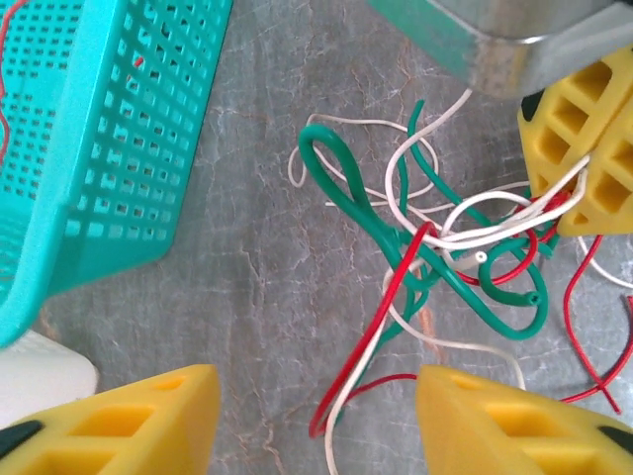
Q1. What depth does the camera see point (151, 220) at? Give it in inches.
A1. Approximately 8.0 inches.

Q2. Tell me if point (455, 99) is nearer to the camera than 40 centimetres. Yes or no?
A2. Yes.

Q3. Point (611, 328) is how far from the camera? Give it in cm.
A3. Roughly 15.7 centimetres.

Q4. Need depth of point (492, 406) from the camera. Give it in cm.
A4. About 7.1 centimetres.

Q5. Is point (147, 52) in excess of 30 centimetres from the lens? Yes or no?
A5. No.

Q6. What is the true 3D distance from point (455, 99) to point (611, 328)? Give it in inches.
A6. Somewhere around 4.7 inches.

